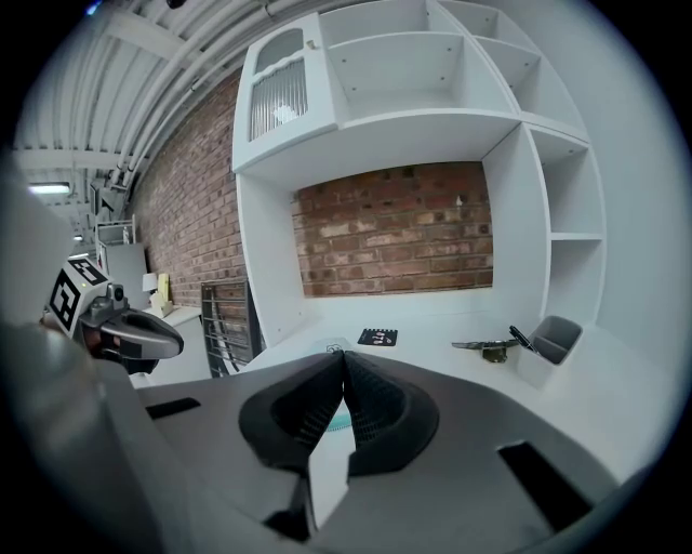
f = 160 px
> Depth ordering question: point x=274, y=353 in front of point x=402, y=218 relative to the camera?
Yes.
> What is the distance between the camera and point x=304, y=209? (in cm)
65.0
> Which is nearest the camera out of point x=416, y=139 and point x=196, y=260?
point x=416, y=139
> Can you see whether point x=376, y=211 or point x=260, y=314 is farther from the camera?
point x=376, y=211
